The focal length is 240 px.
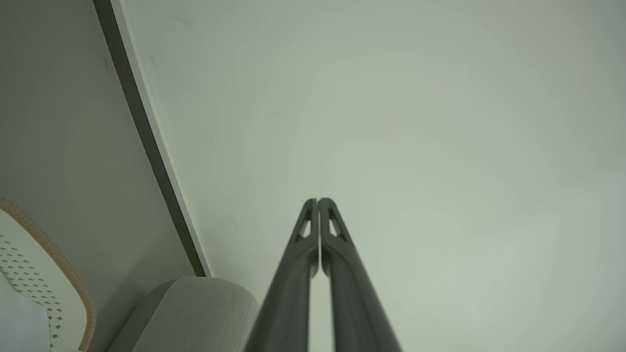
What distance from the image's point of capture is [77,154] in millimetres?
475

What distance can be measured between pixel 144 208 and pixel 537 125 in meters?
1.112

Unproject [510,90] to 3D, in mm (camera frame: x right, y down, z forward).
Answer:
(487, -238, 573)

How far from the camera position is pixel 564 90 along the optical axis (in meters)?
0.564

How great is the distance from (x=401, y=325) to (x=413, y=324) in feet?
0.192

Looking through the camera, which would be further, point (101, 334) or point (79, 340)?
point (101, 334)

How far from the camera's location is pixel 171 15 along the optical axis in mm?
509

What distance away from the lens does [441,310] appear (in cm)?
103.5

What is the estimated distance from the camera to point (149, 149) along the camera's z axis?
67.4 cm

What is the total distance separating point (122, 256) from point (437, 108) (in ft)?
2.930

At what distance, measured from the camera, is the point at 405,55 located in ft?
1.783

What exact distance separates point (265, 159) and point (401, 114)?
387 mm

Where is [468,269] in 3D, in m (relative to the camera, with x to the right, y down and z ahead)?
(0.591, 0.319, 0.895)

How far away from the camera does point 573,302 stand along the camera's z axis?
3.275 ft

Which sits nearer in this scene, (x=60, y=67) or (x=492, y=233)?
(x=60, y=67)

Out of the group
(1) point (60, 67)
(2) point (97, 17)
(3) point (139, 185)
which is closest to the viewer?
(1) point (60, 67)

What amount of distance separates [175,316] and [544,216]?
1.139m

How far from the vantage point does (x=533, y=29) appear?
1.654ft

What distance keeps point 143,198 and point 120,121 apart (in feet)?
0.715

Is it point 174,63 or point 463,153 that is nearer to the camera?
point 174,63

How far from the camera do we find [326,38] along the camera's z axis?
20.78 inches

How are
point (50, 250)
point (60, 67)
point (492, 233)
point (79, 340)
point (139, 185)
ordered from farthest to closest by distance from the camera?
point (492, 233) → point (139, 185) → point (60, 67) → point (79, 340) → point (50, 250)

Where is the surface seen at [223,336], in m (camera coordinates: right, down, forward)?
(-0.212, 0.353, 0.548)
